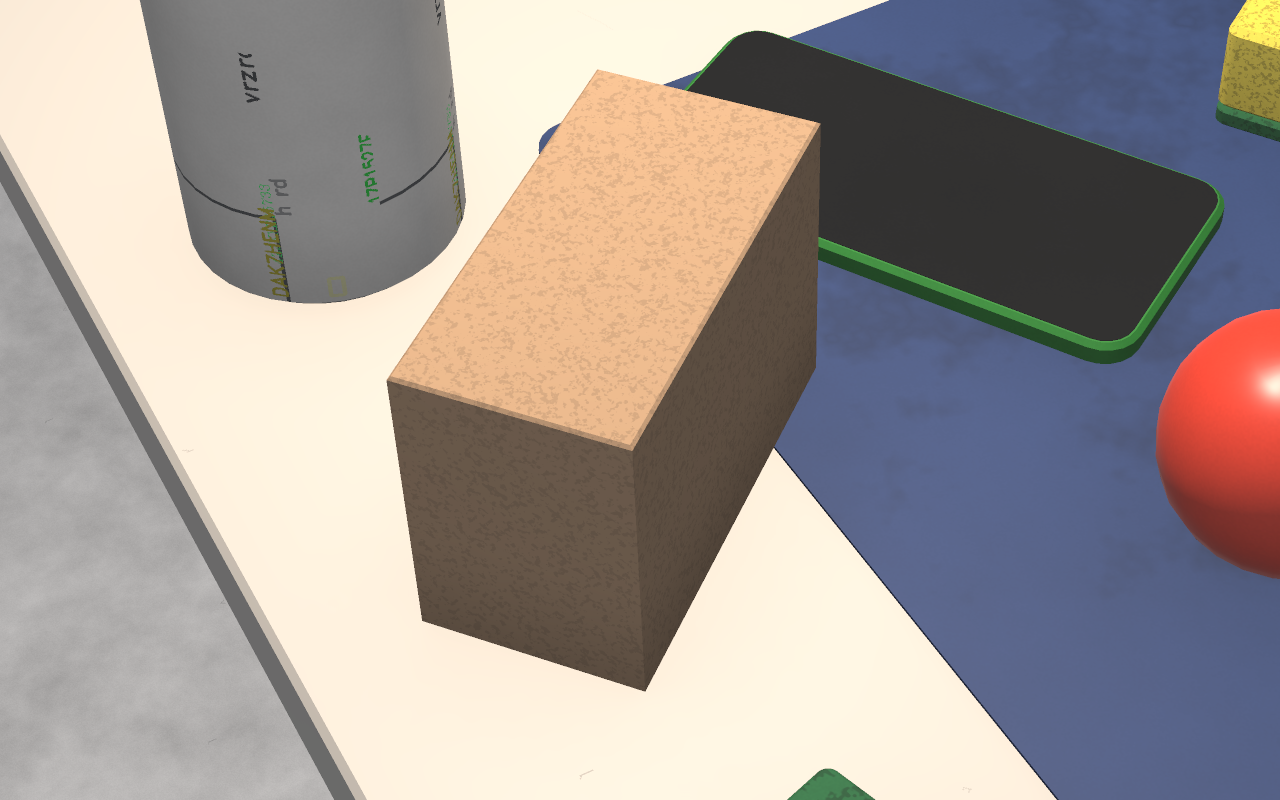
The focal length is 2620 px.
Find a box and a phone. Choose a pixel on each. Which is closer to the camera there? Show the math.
Box: at (611, 375), depth ≈ 57.8 cm
Phone: at (980, 201), depth ≈ 72.9 cm
Comparison: 57.8 < 72.9
Answer: box
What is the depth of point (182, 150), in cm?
69.7
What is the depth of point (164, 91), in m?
0.687
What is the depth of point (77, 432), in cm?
185.7
